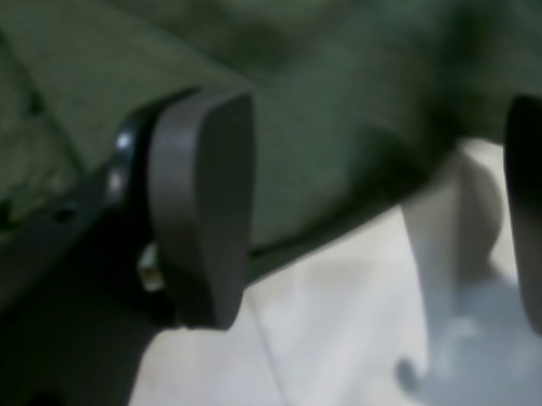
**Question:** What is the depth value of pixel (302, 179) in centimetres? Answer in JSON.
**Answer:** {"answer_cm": 19.2}

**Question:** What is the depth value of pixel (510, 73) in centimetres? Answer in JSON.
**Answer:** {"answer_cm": 14.8}

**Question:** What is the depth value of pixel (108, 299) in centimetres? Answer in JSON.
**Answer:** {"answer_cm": 8.4}

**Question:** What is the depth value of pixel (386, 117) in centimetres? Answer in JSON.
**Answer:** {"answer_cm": 17.1}

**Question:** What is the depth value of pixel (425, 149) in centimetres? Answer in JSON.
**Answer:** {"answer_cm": 16.8}

